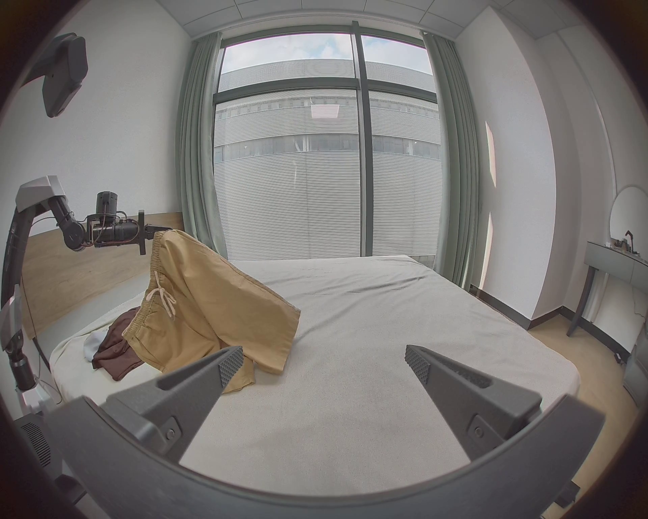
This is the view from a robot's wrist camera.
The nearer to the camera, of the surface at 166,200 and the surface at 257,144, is the surface at 166,200.
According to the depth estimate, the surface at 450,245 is five feet from the camera.
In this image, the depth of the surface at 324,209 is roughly five feet.
